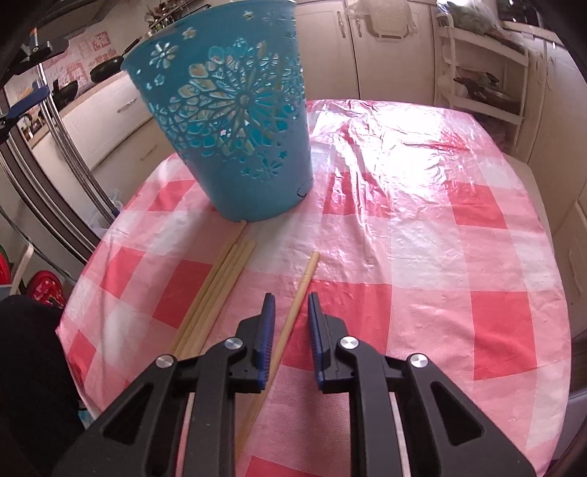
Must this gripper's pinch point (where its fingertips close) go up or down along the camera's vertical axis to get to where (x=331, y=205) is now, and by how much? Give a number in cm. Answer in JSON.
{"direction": "up", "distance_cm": 7.1}

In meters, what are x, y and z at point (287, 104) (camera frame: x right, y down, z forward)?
(-0.004, -0.093, 0.126)

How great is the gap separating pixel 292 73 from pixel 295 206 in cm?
10.9

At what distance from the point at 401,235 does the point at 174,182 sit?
0.281m

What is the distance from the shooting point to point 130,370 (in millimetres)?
122

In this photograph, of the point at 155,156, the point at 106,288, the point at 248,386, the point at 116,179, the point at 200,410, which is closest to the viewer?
the point at 200,410

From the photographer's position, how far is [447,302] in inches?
4.47

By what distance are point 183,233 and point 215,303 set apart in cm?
9.2

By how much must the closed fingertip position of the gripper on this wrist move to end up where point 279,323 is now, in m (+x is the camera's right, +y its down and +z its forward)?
(-0.010, 0.011, 0.002)

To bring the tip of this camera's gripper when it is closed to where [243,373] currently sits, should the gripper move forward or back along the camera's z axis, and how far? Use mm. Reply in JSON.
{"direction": "back", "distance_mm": 60}

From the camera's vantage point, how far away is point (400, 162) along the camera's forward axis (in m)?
0.203

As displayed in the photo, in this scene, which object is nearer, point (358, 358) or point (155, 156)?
point (358, 358)

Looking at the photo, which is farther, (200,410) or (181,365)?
(181,365)

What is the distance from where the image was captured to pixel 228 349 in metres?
0.076

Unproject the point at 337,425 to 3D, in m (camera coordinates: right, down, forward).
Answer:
(0.022, 0.092, 0.087)

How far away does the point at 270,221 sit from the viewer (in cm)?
18.7

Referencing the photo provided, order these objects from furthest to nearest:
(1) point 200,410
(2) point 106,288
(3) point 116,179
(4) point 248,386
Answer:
(3) point 116,179, (2) point 106,288, (4) point 248,386, (1) point 200,410

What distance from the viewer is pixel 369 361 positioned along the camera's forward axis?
69 millimetres

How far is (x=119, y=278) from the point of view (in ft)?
0.602

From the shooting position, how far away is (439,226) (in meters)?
0.148

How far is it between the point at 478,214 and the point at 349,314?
0.144 meters

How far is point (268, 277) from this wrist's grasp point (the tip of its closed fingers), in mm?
34

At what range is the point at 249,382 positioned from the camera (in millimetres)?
67

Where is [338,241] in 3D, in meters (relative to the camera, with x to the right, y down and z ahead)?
(0.032, -0.004, 0.161)

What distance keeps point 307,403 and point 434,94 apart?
4.243 ft

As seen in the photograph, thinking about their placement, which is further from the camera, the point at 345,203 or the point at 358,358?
the point at 345,203

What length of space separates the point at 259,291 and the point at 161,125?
0.445ft
